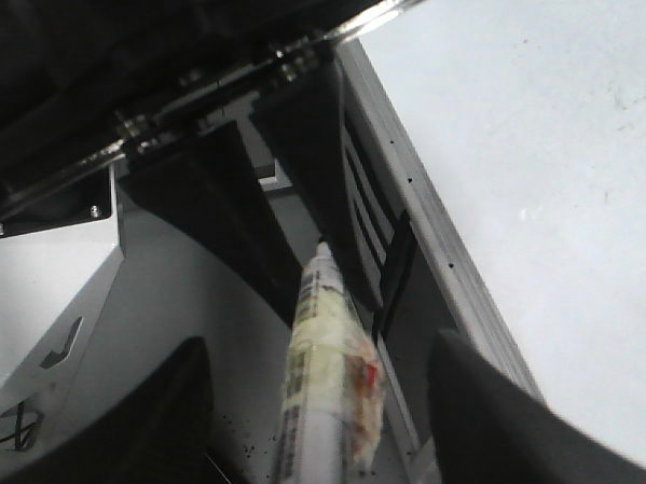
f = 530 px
The whiteboard near [535, 144] is at a depth of 11.1 inches.
The scene depth at point [610, 264] is 9.5 inches.
Point [160, 323] is at a depth of 49.7 inches.
